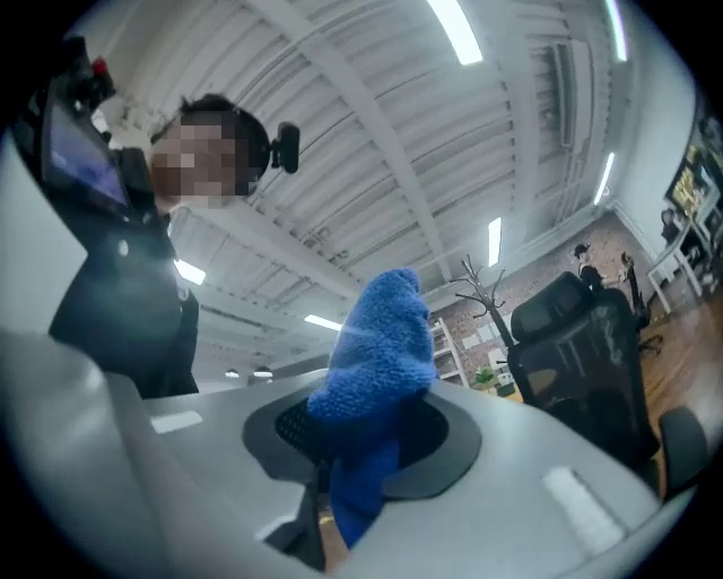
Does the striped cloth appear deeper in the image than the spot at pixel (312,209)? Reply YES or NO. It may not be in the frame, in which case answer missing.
missing

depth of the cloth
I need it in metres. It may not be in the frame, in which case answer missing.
0.08 metres

